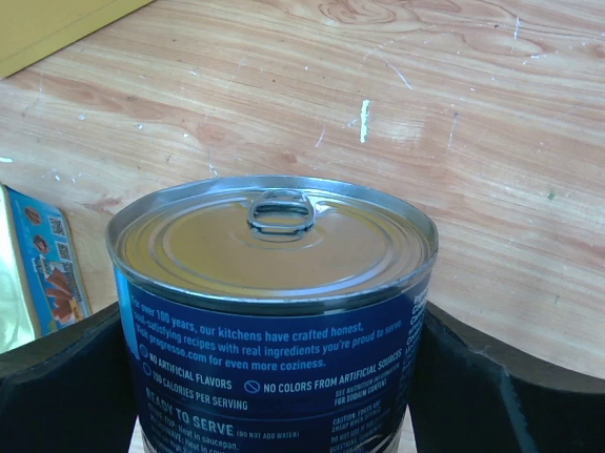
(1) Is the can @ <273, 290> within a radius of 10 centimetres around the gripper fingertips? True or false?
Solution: True.
